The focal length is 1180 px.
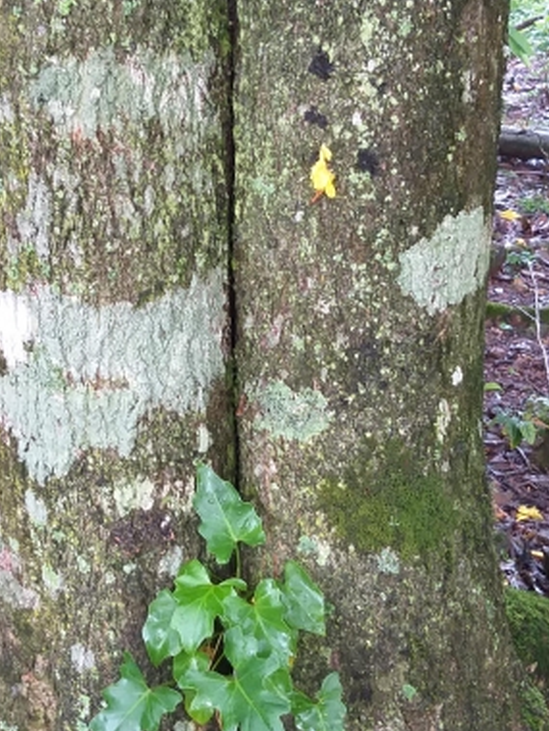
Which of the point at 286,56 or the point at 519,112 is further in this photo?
the point at 519,112

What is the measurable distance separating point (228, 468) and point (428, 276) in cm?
50

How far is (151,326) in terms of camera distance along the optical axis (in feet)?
6.56

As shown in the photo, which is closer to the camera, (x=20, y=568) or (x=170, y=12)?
(x=170, y=12)

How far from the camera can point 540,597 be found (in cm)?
310

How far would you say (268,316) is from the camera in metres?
2.02

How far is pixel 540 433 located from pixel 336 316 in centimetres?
215

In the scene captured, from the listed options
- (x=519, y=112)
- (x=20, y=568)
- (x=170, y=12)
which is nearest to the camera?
(x=170, y=12)

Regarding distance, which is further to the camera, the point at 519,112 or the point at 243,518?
the point at 519,112

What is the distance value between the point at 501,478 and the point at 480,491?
1.58 meters

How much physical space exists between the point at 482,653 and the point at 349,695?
29cm

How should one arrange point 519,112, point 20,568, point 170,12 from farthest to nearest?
point 519,112, point 20,568, point 170,12

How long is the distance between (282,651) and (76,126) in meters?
0.92

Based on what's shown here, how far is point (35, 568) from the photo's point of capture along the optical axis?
7.20 feet

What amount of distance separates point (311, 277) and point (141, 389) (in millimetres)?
351

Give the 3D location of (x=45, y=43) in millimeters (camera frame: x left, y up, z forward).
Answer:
(360, 507, 1821)

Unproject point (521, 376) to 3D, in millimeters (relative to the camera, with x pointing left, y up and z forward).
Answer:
(-928, -36, 4561)

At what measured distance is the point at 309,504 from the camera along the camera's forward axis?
6.89ft

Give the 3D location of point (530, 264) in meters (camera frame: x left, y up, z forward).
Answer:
(-1.15, 0.46, 5.40)

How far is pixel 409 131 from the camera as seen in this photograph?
1.89m

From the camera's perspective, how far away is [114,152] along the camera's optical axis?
1890mm

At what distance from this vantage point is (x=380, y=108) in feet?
6.14

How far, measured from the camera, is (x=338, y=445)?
207cm
